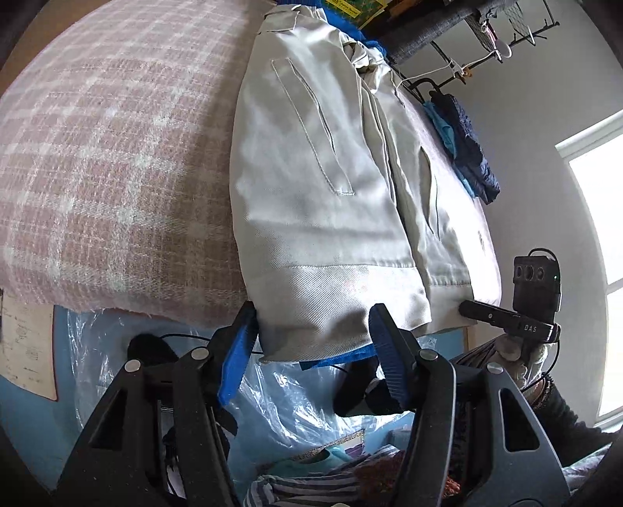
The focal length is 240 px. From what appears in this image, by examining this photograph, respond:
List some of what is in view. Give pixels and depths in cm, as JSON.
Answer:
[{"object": "coat", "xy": [322, 175], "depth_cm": 15.8}]

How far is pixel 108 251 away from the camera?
9.6 cm

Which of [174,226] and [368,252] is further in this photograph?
[368,252]

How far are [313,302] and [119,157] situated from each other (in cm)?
15.2

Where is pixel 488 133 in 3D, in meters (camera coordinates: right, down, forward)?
(1.113, -0.716, 1.087)

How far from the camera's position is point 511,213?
96.8cm

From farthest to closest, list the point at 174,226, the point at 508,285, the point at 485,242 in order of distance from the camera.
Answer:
the point at 508,285 → the point at 485,242 → the point at 174,226

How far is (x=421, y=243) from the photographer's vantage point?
22.0 cm

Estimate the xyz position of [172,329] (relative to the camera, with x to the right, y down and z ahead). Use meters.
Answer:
(-0.239, 0.141, 0.343)

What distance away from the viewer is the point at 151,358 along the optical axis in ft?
0.94

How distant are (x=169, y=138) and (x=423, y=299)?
0.22 metres

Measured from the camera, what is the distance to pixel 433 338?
0.81 m

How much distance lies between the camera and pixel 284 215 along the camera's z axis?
0.430 ft

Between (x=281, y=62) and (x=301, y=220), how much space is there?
17.6 cm

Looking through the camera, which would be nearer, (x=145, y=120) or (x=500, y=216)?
(x=145, y=120)

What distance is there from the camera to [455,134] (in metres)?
0.53

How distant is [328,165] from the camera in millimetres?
164

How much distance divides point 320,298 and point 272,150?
0.10 m
